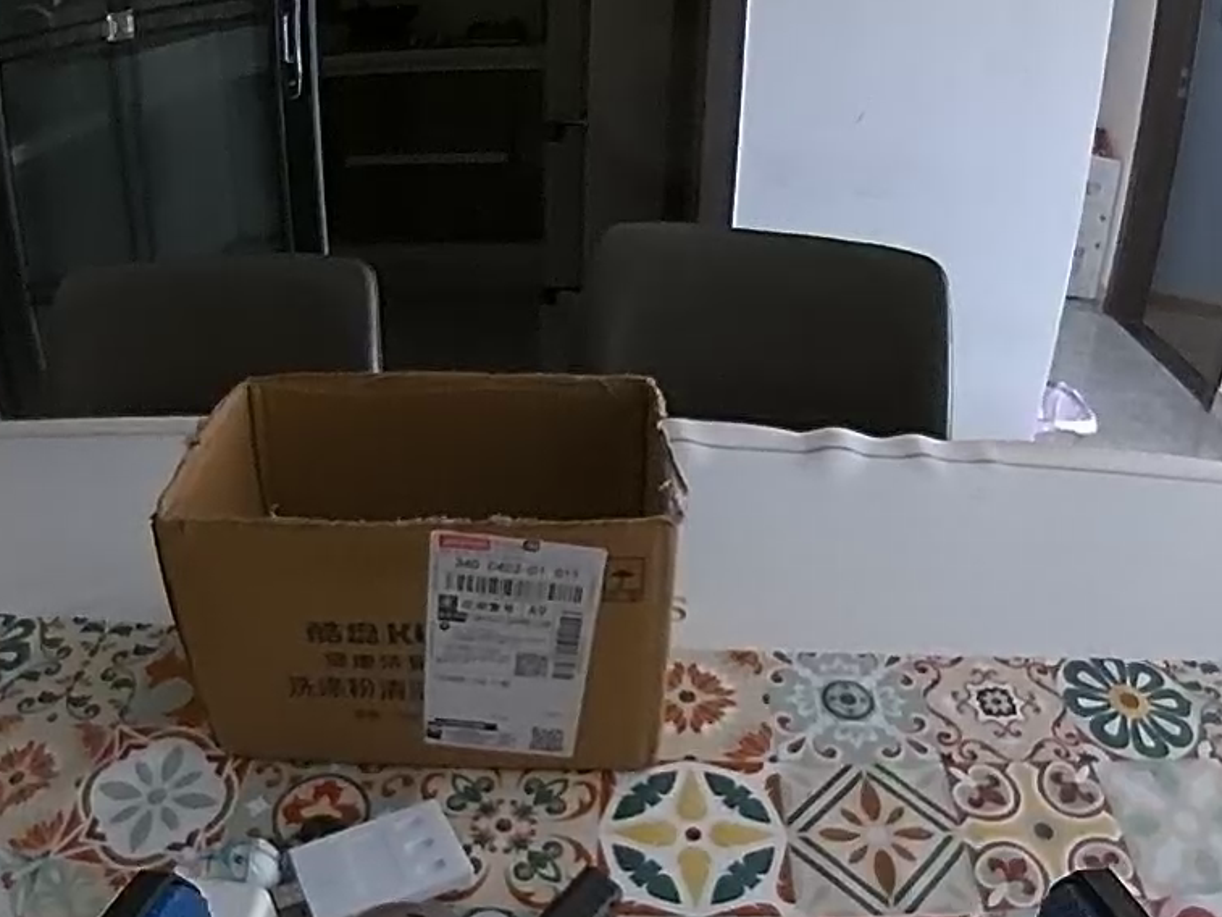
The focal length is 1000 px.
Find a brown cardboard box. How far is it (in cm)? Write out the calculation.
Location: (344, 491)
Opposite edges: (414, 762), (417, 373)
Size in the image = sqrt((417 - 414)^2 + (762 - 373)^2) = 389 px
Real size: about 20.9 cm
Distance from the camera = focal length * real size / size in the image = 1000 * 20.9 / 389 = 53.7 cm
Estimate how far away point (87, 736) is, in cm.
50.7
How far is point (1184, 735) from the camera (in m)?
0.533
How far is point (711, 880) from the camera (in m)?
0.451
